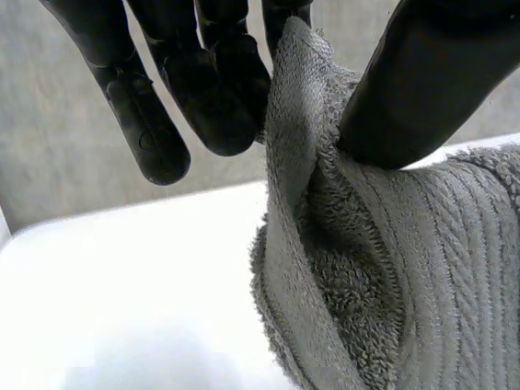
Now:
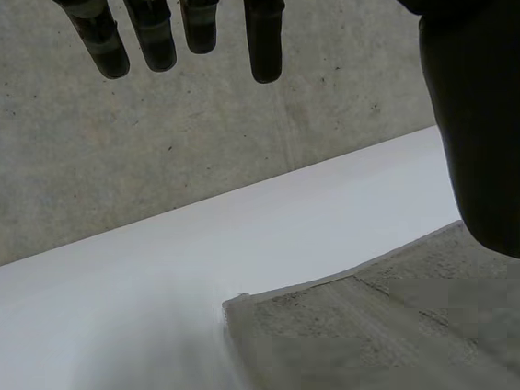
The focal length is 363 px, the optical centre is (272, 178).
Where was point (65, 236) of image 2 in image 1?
[118, 200]
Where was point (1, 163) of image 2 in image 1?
[73, 132]
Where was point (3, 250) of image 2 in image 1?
[67, 205]
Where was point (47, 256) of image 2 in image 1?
[102, 216]
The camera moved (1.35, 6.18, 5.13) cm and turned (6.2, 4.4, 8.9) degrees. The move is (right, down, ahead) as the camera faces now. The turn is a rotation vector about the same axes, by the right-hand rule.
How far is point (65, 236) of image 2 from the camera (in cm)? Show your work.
Match in image 1: (118, 200)
Lens distortion: small
With the camera's turn undone = (118, 200) rotated by (-6.2, -4.4, -8.9) degrees = (90, 268)
Disparity in y = 268 - 236 = 32 px
Pixels from centre = 268 - 178 = 90 px
Depth = (focal length · move down - pixels from centre · move ahead) / disparity = (363 · 6.18 - 90 · 5.13) / 32 = (2243.34 - 461.7) / 32 = 1781.64 / 32 = 55.7 cm
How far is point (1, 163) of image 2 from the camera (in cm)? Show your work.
Match in image 1: (73, 132)
Lens distortion: small
With the camera's turn undone = (73, 132) rotated by (-6.2, -4.4, -8.9) degrees = (34, 205)
Disparity in y = 205 - 163 = 42 px
Pixels from centre = 205 - 178 = 27 px
Depth = (focal length · move down - pixels from centre · move ahead) / disparity = (363 · 6.18 - 27 · 5.13) / 42 = (2243.34 - 138.51) / 42 = 2104.83 / 42 = 50.1 cm
